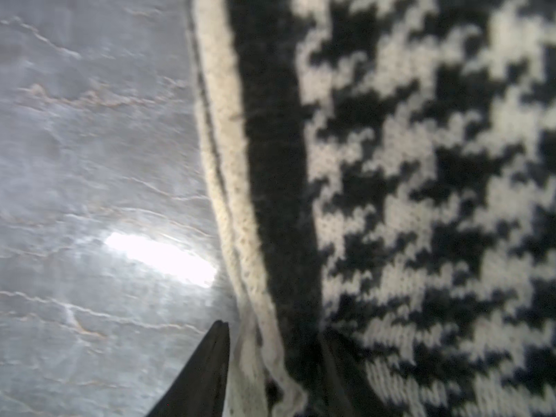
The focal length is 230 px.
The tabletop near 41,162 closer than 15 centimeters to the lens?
Yes
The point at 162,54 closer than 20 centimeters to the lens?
Yes
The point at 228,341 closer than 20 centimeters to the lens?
Yes
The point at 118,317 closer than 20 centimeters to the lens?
Yes
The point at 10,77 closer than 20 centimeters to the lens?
Yes
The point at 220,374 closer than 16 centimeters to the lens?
Yes
